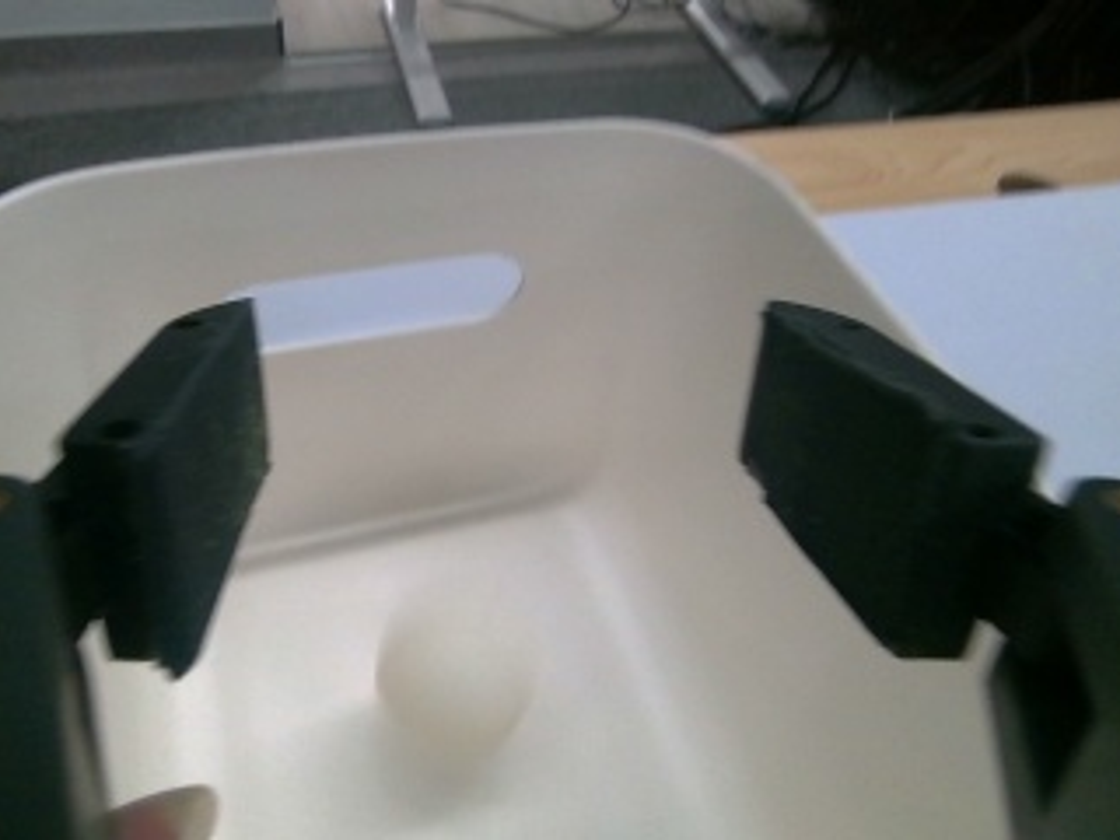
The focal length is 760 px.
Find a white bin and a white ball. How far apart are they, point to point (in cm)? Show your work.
White bin: at (505, 467), depth ≈ 26.7 cm
White ball: at (456, 666), depth ≈ 24.6 cm
Difference in the image plane ≈ 6.6 cm
Depth difference = 26.7 − 24.6 = 2.1 cm
Total distance = √(difference in the image plane² + depth difference²) = √(6.6² + 2.1²) = 6.9 cm
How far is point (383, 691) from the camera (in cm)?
24.1
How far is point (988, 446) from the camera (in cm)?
7.5
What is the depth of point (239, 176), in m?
0.165
